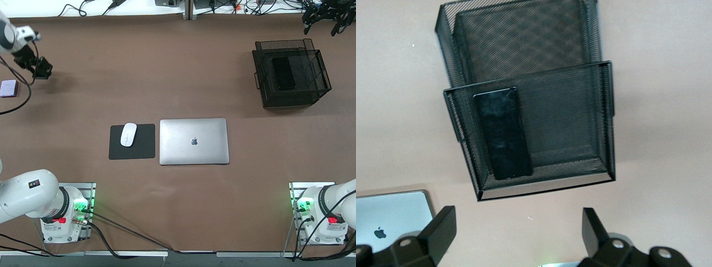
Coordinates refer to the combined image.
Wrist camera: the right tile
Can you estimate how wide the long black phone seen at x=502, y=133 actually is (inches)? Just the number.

2.6

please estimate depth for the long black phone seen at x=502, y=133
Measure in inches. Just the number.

13.9

